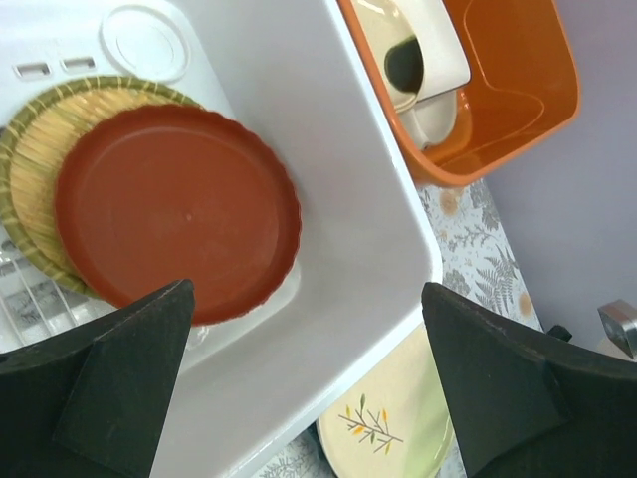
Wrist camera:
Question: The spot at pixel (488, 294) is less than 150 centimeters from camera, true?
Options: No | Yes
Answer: Yes

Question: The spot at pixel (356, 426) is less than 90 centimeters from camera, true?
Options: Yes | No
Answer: Yes

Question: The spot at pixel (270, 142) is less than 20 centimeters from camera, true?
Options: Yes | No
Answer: No

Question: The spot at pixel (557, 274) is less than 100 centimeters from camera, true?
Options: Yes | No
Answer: Yes

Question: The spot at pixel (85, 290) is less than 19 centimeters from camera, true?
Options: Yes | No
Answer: No

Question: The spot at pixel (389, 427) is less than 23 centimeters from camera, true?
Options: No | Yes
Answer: No

